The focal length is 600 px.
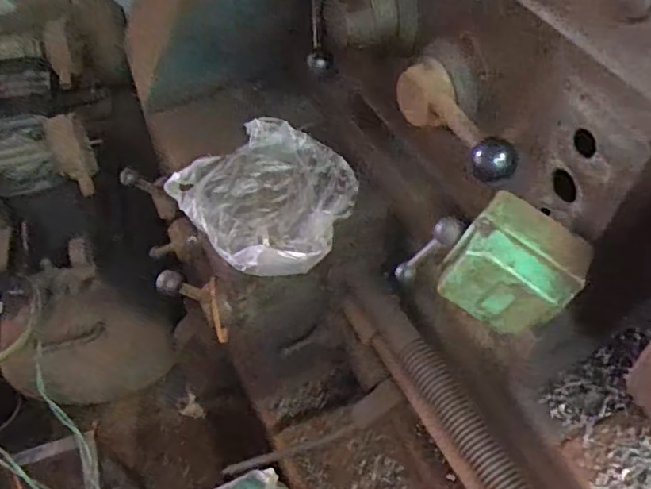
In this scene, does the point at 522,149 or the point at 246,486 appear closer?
the point at 522,149

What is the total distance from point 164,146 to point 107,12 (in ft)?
2.346

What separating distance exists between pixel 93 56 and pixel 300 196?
928 millimetres

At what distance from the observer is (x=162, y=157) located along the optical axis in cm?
102.9

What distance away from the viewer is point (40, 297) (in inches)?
41.68

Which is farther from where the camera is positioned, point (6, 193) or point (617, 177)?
point (6, 193)

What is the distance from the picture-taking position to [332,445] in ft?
3.185

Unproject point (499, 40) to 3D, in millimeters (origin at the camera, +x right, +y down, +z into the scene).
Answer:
(151, -177, 521)

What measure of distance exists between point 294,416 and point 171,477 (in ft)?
1.457

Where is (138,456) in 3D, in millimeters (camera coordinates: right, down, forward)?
(-407, 461, 1304)

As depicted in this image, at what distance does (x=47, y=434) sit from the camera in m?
1.213

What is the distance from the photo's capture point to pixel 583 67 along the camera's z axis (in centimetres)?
44.4

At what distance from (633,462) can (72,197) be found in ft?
3.013

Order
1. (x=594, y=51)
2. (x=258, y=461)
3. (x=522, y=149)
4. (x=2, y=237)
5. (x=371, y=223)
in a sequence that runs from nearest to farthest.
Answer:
1. (x=594, y=51)
2. (x=522, y=149)
3. (x=371, y=223)
4. (x=258, y=461)
5. (x=2, y=237)

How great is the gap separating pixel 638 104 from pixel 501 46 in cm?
14.6

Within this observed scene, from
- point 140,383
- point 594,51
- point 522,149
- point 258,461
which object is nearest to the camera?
point 594,51

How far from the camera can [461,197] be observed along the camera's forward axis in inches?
25.75

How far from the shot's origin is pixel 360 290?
0.782 meters

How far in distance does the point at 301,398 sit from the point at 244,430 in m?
0.411

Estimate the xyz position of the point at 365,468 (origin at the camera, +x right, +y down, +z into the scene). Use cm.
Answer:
(6.3, 35.7, 95.7)

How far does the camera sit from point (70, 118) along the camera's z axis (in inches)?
36.34

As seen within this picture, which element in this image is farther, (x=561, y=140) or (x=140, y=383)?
(x=140, y=383)

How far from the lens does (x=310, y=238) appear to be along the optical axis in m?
0.718
